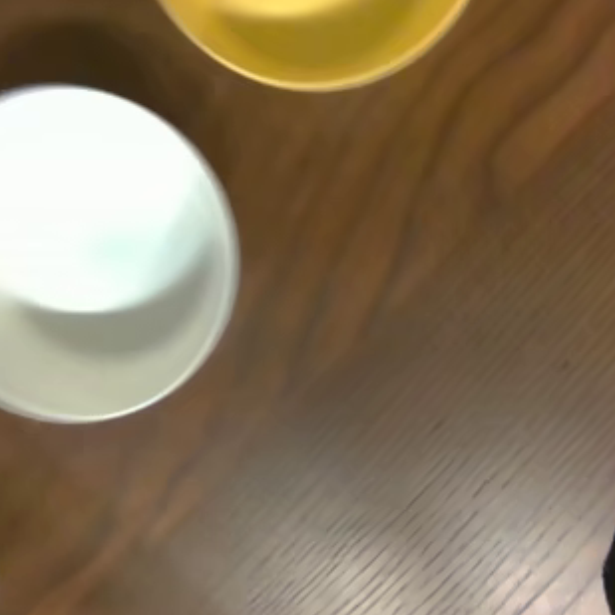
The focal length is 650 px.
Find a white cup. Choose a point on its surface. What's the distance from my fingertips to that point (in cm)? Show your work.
Where the fingertips would meet: pixel (287, 561), depth: about 9.5 cm
White cup: pixel (66, 233), depth: about 27.0 cm
Forward = object depth - fingertip depth = 27.0 - 9.5 = 17.5 cm
Right of the fingertips: about -9.3 cm
Down from the fingertips: about -7.3 cm
Straight-line distance = sqrt(forward^2 + right^2 + down^2) = sqrt(17.5^2 + (-9.3)^2 + (-7.3)^2) = 21.1 cm
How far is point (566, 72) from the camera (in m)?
0.26
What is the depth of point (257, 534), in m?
0.29
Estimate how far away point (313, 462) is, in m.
0.29
